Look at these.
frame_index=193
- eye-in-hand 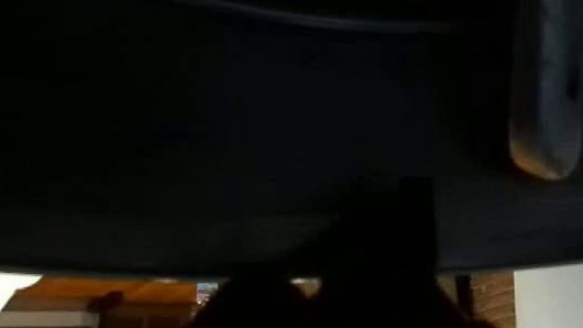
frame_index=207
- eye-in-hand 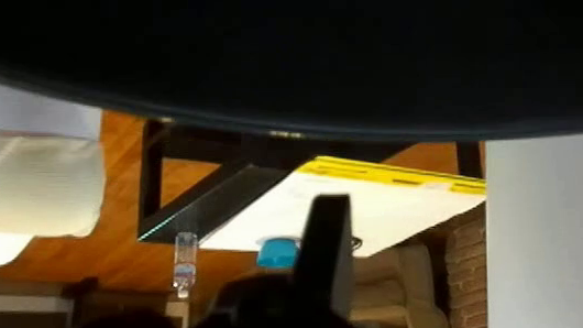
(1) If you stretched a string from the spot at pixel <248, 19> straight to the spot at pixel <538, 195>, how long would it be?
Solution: 7.9 inches
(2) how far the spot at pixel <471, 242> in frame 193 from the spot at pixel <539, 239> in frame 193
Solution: 0.6 inches
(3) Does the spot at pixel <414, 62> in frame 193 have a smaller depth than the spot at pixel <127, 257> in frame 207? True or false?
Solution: True
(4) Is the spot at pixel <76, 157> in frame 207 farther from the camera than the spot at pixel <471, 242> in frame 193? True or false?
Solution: True
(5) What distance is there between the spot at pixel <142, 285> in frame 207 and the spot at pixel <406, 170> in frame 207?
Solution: 113.1 inches
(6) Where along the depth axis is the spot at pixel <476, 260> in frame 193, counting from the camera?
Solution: 7.1 inches
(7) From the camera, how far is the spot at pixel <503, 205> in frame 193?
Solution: 7.2 inches
